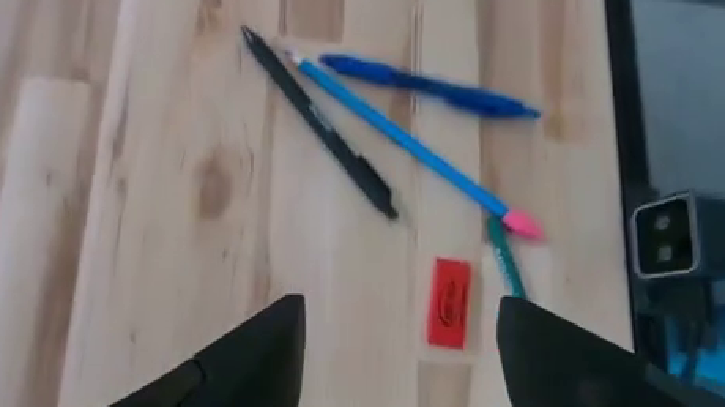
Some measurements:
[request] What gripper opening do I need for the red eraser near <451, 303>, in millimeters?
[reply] 22 millimeters
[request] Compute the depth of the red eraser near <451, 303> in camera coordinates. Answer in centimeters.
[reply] 28.9 centimeters
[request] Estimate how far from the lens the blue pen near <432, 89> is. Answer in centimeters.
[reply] 31.3 centimeters
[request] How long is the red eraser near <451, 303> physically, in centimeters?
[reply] 5.1 centimeters
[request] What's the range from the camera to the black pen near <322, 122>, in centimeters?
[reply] 29.6 centimeters
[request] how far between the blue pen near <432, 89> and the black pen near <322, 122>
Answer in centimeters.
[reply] 7.3 centimeters
